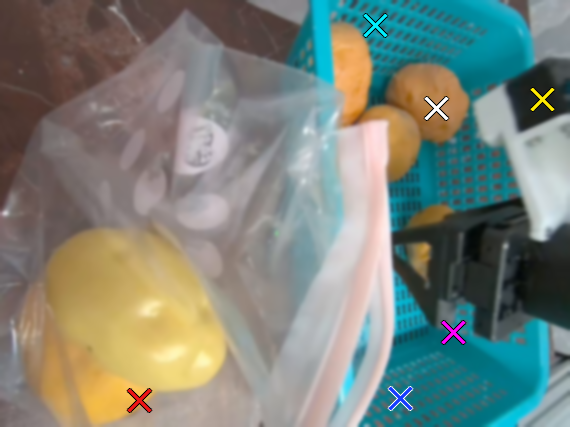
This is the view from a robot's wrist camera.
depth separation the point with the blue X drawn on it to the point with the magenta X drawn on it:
7.9 centimeters
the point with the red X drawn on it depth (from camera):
20.3 centimeters
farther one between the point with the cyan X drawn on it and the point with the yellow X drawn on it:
the point with the cyan X drawn on it
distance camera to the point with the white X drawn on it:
34.8 centimeters
